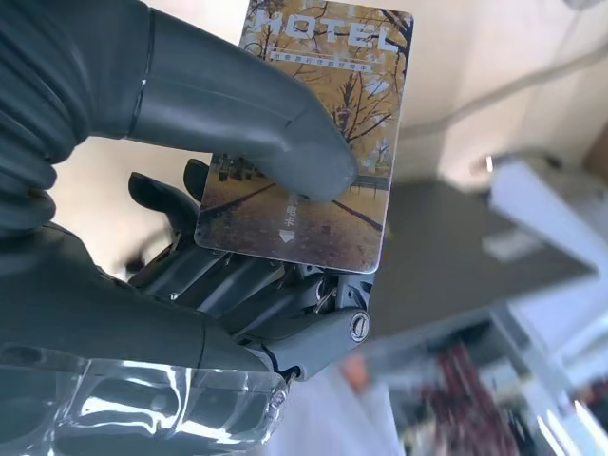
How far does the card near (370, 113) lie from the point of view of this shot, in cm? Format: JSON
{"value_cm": 12.9}

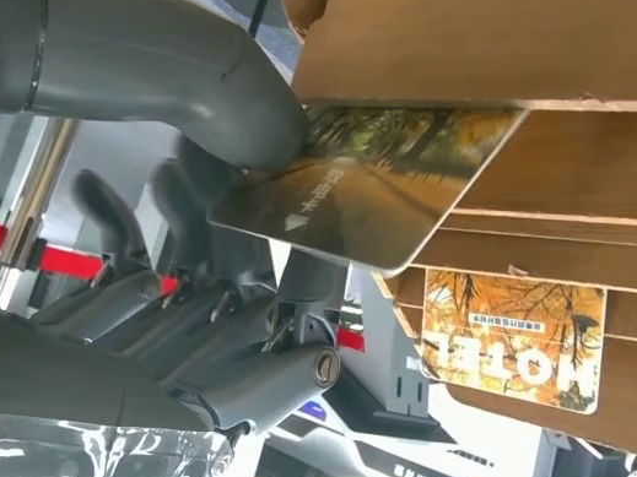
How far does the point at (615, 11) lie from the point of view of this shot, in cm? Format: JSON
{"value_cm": 8.9}

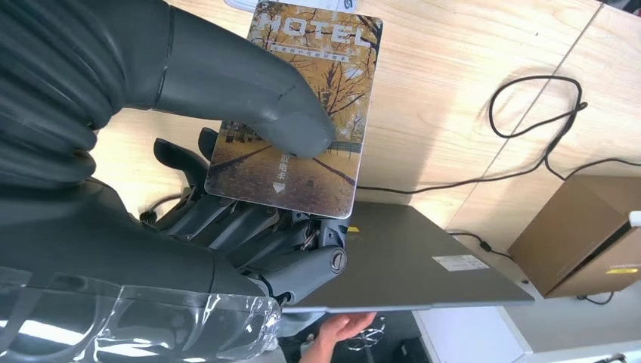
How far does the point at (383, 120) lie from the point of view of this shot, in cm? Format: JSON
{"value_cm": 45.1}

